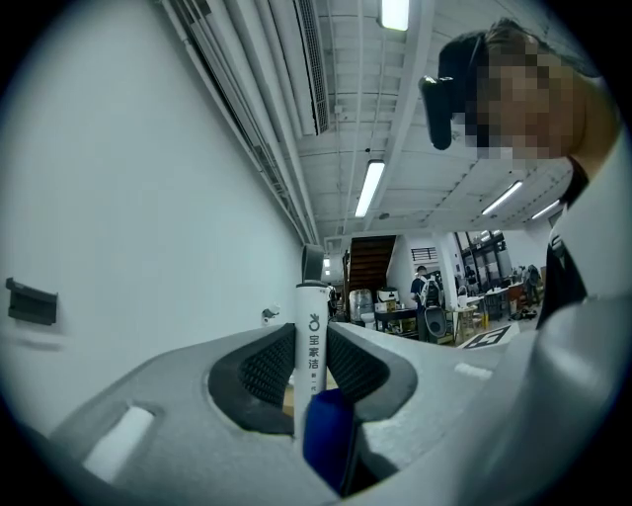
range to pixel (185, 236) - 0.7 m
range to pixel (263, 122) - 1.0 m
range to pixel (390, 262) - 4.2 m
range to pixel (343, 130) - 1.4 m
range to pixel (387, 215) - 2.6 m
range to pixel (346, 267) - 4.4 m
